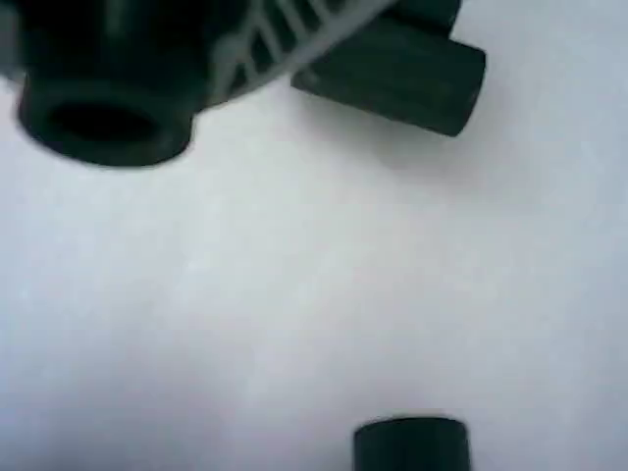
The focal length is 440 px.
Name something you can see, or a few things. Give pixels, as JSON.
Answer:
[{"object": "black sleeve", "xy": [98, 112]}]

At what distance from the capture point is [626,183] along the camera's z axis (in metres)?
0.179

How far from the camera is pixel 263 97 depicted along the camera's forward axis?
172mm
